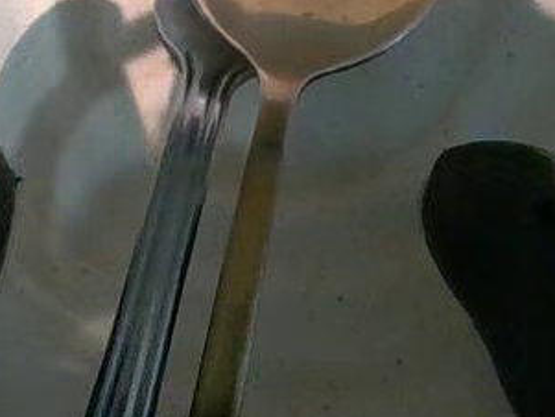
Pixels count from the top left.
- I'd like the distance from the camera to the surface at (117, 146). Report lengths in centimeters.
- 13.5 centimeters
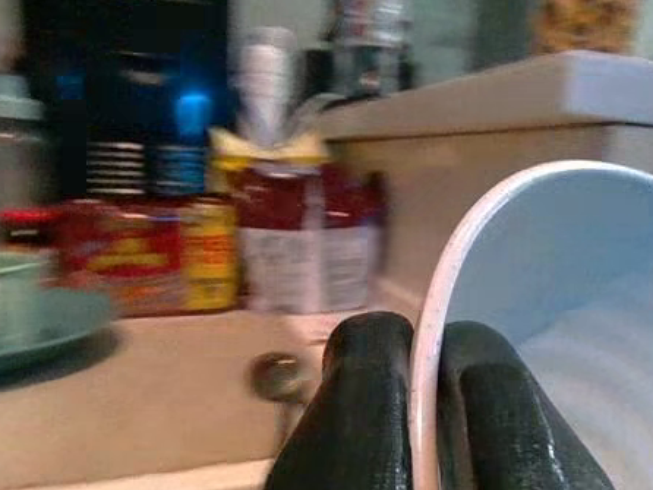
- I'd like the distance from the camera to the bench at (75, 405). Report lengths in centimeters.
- 40.4 centimeters
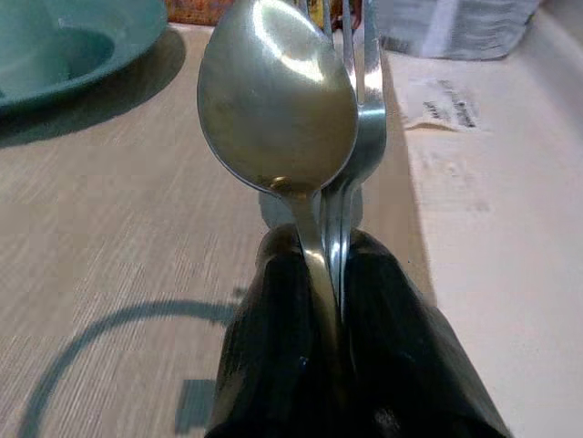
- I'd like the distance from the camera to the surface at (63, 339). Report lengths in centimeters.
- 12.8 centimeters
